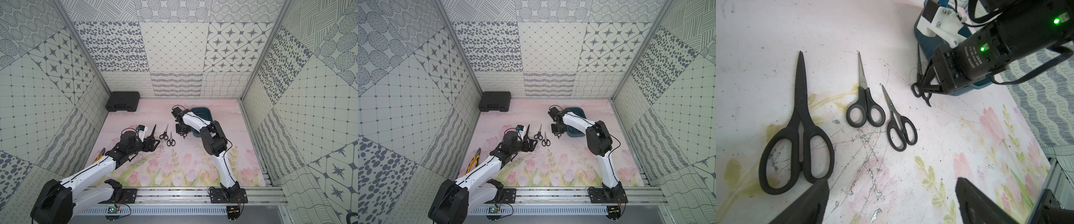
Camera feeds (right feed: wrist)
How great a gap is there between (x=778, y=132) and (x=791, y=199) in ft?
0.228

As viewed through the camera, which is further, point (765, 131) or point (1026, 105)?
point (1026, 105)

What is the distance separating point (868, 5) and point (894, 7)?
0.085 meters

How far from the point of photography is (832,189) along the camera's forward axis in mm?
167

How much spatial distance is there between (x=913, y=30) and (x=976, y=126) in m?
0.296

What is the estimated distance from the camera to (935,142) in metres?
0.275

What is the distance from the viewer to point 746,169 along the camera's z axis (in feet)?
0.447

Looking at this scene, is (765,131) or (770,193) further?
(765,131)

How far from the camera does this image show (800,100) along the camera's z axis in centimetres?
17.4

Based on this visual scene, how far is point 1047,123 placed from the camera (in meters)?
0.548

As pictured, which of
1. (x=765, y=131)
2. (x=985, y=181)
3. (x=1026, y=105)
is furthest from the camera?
(x=1026, y=105)

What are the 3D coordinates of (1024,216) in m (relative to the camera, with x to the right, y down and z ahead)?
(0.306, 0.230, 0.331)

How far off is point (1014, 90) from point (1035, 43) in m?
0.604

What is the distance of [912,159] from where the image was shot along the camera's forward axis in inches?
9.27

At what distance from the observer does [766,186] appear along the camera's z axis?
13.2cm

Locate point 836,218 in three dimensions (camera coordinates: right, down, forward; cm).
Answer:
(-6.8, 11.7, 15.9)

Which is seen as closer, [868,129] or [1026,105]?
[868,129]

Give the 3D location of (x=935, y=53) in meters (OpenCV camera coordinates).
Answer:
(0.058, -0.080, 0.199)

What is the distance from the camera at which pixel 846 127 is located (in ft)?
0.656

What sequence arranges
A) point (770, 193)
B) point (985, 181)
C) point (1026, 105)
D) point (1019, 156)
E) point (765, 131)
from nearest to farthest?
point (770, 193) < point (765, 131) < point (985, 181) < point (1019, 156) < point (1026, 105)

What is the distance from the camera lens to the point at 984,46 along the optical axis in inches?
6.68

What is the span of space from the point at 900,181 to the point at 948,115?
0.614ft

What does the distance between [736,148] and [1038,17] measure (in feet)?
1.074
